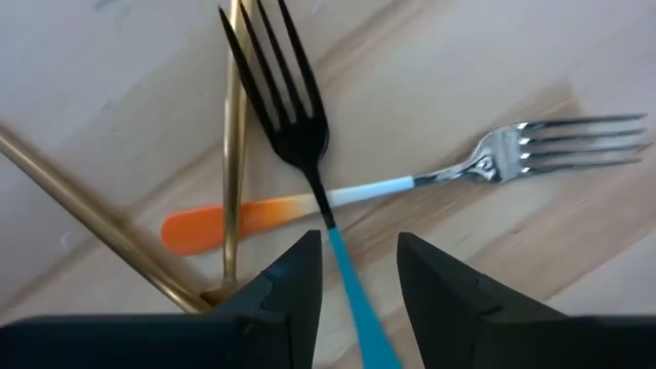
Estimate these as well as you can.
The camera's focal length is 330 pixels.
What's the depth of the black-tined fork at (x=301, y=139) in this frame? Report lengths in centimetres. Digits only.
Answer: 11.8
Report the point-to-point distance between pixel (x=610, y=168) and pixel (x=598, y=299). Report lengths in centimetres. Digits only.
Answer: 6.3
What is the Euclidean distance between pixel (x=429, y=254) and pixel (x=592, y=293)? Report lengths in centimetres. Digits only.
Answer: 11.8
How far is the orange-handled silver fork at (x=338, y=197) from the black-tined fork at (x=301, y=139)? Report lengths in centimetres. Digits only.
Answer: 2.6
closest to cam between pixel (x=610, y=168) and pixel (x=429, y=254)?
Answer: pixel (x=429, y=254)
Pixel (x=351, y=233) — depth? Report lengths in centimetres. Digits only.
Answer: 13.1
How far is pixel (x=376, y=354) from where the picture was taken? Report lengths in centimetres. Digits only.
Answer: 14.8
